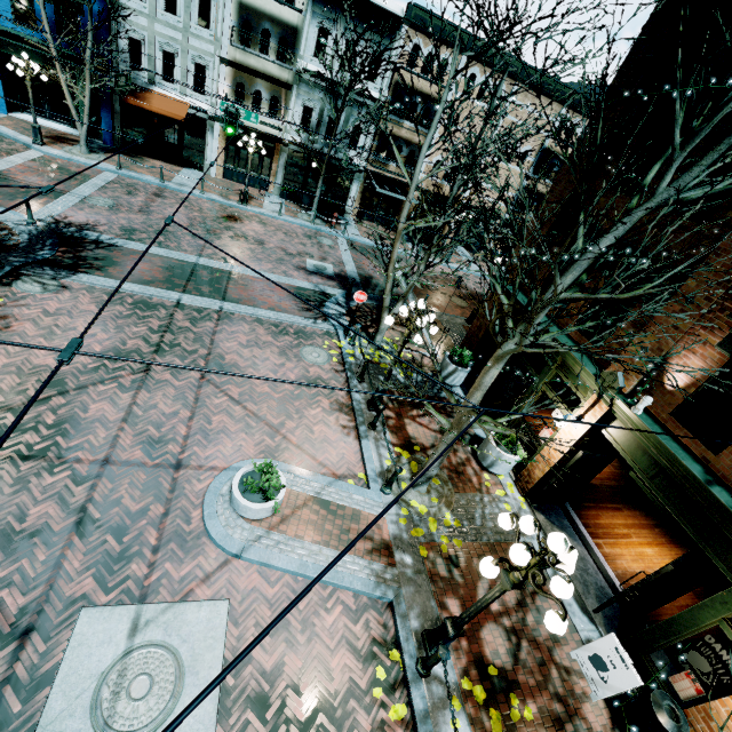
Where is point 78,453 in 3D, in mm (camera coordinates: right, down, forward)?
(-5624, 1711, 7156)

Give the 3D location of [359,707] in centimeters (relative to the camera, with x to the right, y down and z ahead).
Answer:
(-10, 519, 557)

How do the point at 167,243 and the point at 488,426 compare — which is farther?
the point at 167,243

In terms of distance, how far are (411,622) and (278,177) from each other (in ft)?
83.9

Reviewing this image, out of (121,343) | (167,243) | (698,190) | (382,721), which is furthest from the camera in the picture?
(167,243)

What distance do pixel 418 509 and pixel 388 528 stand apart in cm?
98

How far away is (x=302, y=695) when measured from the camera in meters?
5.46

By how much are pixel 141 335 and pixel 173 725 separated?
1077 centimetres

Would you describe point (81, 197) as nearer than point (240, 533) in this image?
No

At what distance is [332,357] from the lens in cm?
1249

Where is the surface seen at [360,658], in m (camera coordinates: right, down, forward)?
(-0.09, 4.84, 6.06)

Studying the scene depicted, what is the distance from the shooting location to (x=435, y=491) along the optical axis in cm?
916

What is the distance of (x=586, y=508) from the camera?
1046 centimetres

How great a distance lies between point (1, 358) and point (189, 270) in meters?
6.75

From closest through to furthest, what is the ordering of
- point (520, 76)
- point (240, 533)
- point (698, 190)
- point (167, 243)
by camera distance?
point (698, 190)
point (240, 533)
point (167, 243)
point (520, 76)

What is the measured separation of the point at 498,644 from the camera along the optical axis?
6.83m

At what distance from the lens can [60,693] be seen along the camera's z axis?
4.69 metres

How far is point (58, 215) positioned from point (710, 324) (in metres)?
19.7

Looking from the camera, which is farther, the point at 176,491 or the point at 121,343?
the point at 121,343

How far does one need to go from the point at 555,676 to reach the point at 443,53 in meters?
28.8

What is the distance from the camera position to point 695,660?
612 centimetres

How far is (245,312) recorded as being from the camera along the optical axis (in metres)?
12.9

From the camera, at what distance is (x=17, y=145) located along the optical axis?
17656mm
